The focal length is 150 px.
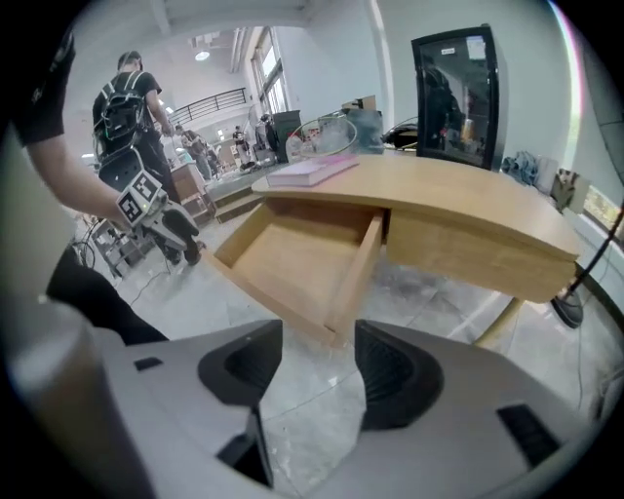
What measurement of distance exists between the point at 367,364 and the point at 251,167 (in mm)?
2914

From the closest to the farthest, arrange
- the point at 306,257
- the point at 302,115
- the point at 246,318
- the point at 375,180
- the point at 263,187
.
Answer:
the point at 375,180 → the point at 306,257 → the point at 263,187 → the point at 246,318 → the point at 302,115

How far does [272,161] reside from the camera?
2395 millimetres

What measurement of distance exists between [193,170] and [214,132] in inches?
210.32

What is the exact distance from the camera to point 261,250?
0.374m

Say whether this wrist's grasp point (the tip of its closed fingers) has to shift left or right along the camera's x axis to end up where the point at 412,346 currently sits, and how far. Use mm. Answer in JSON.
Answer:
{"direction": "right", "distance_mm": 51}

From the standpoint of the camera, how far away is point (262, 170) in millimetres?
2151

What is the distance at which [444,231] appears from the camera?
181mm

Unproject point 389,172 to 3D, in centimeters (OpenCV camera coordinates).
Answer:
(17.2, -18.5, 31.3)

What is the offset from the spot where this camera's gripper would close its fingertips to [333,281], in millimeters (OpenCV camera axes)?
(36, 9, 164)

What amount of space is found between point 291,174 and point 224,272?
0.254 meters

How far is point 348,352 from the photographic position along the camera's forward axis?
1.405 feet

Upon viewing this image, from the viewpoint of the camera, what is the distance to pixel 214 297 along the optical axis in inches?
26.88

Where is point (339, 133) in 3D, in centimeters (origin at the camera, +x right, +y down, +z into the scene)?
(20.5, -112.2, 120.5)

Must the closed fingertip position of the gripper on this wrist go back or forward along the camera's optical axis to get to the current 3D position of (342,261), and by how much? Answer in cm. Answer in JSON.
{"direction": "forward", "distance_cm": 18.4}

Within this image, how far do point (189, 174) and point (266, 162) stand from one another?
1468mm

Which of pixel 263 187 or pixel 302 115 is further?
pixel 302 115

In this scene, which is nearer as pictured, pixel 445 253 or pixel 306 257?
pixel 445 253

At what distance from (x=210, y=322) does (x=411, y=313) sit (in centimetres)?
89.4

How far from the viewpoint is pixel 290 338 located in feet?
1.607

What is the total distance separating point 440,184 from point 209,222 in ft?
6.970

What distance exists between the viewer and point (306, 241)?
35.3cm

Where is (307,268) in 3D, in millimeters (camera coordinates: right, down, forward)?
(-23, 43, 303)

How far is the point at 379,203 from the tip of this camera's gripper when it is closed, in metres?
0.189

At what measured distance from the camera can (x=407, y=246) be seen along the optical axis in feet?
0.770

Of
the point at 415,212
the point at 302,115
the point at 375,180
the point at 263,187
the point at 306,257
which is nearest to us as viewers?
the point at 415,212

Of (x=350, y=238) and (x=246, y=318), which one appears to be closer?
(x=350, y=238)
